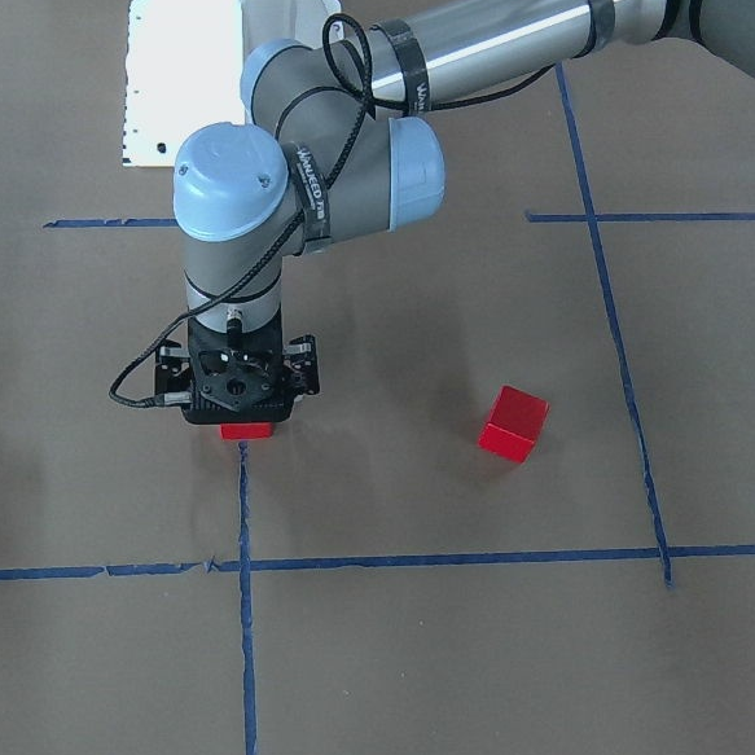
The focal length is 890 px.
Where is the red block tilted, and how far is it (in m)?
(512, 430), 0.849 m
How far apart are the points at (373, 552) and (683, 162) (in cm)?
62.3
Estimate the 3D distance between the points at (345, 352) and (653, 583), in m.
0.378
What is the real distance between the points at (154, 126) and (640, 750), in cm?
82.9
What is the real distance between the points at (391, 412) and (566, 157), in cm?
40.7
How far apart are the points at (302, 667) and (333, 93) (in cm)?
47.8
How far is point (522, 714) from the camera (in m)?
0.790
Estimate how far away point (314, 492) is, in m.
0.870
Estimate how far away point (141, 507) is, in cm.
85.5
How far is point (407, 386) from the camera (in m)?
0.922
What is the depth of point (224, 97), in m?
1.021
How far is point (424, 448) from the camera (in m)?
0.895
